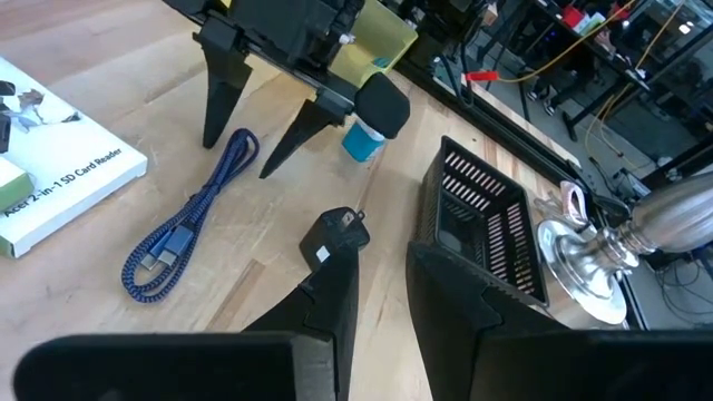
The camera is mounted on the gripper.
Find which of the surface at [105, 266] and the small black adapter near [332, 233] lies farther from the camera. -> the small black adapter near [332, 233]
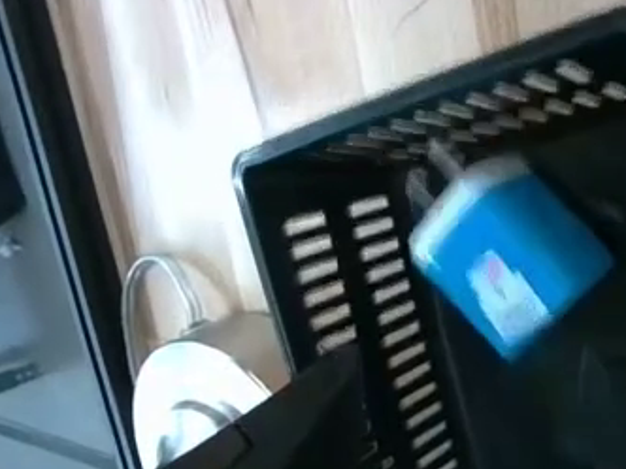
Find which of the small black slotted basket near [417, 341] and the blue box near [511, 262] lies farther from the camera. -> the small black slotted basket
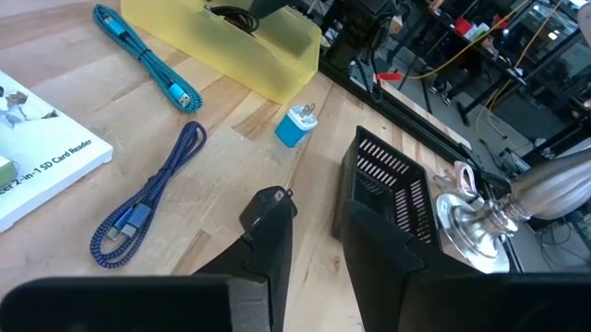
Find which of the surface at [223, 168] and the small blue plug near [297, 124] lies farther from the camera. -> the small blue plug near [297, 124]
